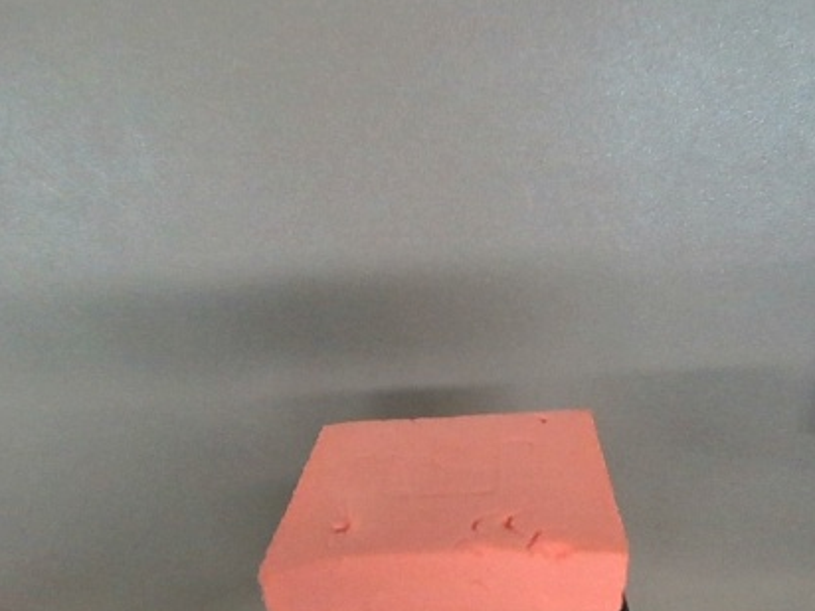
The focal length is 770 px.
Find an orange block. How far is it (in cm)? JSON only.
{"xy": [444, 570], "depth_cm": 12.5}
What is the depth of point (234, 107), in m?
0.259
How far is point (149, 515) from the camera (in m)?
0.286
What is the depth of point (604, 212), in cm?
25.8
